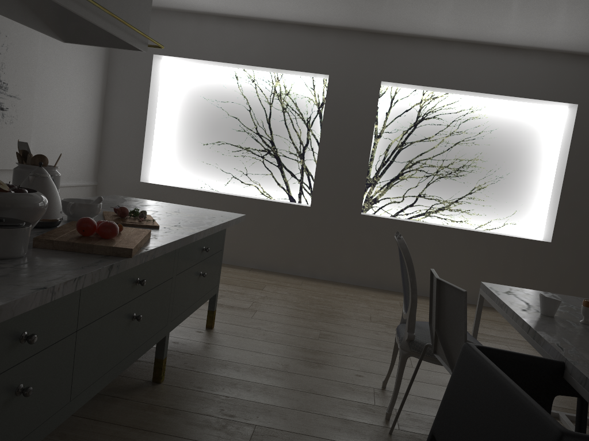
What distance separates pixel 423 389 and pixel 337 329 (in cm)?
90

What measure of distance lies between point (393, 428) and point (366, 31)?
367 centimetres

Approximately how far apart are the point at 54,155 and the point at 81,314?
334 cm

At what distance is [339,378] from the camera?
2679 millimetres

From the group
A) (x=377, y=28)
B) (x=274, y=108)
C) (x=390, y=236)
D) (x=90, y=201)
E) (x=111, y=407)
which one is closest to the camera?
(x=111, y=407)

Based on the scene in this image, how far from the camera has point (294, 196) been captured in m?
5.37

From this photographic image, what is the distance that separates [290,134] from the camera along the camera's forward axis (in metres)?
5.31

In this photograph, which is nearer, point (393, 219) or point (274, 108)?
point (393, 219)

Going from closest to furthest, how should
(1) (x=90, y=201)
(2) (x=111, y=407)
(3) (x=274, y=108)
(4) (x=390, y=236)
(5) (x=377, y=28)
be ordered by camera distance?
(2) (x=111, y=407) → (1) (x=90, y=201) → (5) (x=377, y=28) → (4) (x=390, y=236) → (3) (x=274, y=108)

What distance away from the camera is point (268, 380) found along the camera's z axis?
99.6 inches

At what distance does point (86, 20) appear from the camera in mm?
2314

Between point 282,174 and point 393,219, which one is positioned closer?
point 393,219

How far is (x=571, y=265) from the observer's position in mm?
4686

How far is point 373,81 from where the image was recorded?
15.6 feet

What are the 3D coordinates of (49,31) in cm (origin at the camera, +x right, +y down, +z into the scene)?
(-106, -82, 221)

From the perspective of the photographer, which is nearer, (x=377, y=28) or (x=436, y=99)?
(x=377, y=28)

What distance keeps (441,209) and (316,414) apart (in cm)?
340

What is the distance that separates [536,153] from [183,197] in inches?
138

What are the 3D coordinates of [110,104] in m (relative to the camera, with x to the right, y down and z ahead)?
(-1.84, -1.16, 5.10)

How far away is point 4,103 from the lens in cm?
365

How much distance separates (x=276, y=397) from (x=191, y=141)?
12.0 ft

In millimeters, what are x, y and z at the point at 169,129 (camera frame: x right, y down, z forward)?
(-1341, -977, 5469)

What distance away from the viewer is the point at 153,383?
2326mm
